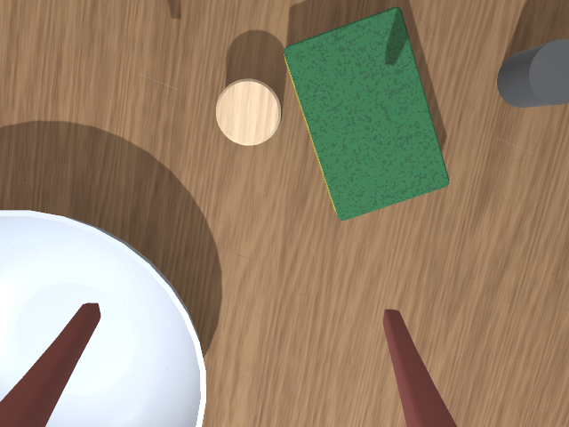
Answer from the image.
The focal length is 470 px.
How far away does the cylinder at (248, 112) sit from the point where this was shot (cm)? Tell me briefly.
Approximately 24.2 cm.
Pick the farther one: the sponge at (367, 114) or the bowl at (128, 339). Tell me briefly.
the bowl
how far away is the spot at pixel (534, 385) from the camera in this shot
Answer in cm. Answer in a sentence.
It's roughly 30.7 cm from the lens.
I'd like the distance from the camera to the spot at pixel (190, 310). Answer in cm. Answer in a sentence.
It's 30.0 cm away.
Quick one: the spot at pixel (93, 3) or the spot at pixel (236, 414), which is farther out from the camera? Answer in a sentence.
I think the spot at pixel (236, 414).
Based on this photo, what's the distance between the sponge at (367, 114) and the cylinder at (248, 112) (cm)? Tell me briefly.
Looks like 6.3 cm.
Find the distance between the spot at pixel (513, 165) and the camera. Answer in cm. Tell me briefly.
28.0 cm or so.
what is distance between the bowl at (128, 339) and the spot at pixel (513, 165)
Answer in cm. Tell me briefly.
Close to 26.3 cm.
